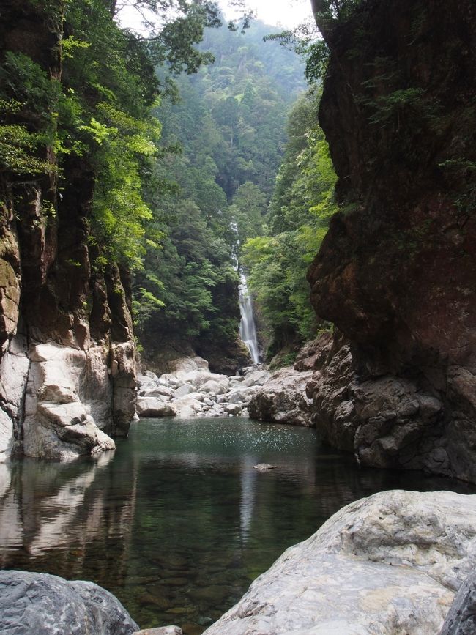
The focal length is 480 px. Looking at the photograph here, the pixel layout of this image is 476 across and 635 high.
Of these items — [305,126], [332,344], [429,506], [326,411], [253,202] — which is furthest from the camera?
[253,202]

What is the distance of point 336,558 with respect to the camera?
3.30 metres

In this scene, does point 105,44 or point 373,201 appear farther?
point 105,44

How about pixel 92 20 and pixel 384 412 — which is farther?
pixel 92 20

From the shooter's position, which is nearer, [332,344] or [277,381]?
[332,344]

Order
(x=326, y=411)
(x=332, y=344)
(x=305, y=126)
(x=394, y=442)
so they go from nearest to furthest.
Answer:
(x=394, y=442)
(x=326, y=411)
(x=332, y=344)
(x=305, y=126)

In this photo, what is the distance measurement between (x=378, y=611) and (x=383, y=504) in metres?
1.13

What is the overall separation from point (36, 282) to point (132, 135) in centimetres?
743

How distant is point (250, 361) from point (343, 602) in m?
42.6

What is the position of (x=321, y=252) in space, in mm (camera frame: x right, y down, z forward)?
(2560, -1990, 14773)

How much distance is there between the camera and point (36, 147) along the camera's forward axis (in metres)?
12.3

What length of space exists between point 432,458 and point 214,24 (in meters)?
21.0

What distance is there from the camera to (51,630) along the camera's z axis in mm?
2658

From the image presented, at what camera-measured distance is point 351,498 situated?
8805mm

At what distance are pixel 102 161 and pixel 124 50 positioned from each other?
25.9 feet

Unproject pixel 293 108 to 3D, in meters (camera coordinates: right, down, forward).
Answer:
(5.15, -19.43, 45.06)

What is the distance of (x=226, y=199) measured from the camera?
62562mm

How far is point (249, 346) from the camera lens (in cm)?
4719

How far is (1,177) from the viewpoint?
11.8m

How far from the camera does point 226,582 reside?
5.14 m

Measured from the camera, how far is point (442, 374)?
10.8 m

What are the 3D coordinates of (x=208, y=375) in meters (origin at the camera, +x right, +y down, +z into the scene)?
(-2.17, 4.23, 35.38)

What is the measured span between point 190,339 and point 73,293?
28.4 m
